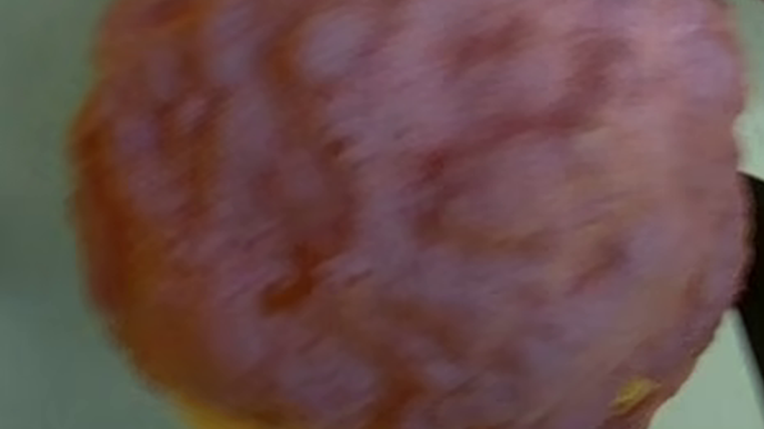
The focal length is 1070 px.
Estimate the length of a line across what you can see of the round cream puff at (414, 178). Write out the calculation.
True span ≈ 6.2 cm
Opposite edges: (74, 192), (737, 166)
Span in the image = sqrt((737 - 74)^2 + (192 - 166)^2) = 664 px
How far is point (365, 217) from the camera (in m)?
0.091
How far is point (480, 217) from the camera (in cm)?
9.0
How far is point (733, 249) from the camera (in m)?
0.101
